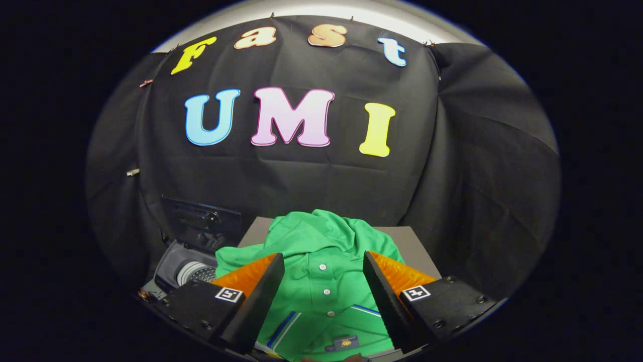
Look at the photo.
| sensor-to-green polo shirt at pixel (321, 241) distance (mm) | 228 |
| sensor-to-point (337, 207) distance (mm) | 874 |
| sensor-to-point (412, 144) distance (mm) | 732 |
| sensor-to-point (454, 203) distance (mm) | 606 |
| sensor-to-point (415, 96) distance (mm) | 624 |
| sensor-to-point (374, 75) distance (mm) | 591 |
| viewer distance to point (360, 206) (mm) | 893 |
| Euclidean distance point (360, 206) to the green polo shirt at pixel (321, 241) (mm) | 696 |
